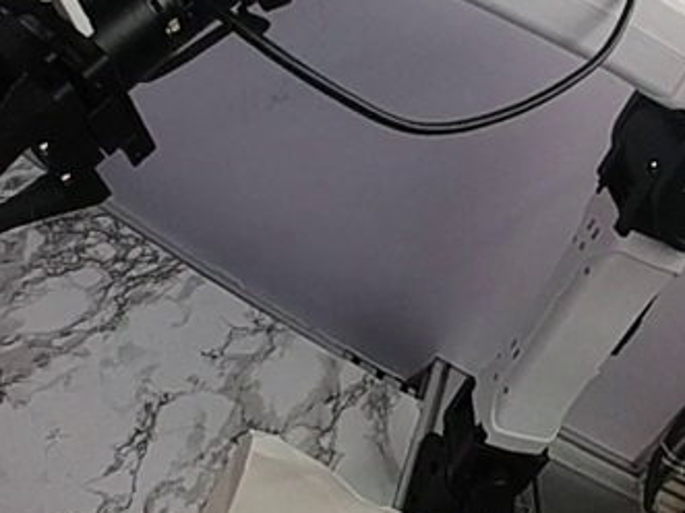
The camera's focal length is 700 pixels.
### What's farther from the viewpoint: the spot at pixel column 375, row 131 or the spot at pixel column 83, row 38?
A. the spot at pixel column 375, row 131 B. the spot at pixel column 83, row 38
A

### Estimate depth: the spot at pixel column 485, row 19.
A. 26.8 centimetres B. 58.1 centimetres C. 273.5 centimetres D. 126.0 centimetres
B

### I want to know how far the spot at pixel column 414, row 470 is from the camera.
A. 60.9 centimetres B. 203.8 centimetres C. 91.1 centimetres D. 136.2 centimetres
A

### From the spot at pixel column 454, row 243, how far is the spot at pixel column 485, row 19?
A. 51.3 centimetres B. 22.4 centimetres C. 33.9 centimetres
B

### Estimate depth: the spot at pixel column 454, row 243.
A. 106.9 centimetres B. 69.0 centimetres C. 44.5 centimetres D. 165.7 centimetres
B

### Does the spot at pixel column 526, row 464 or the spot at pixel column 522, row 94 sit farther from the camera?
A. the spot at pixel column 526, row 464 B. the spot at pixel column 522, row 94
B

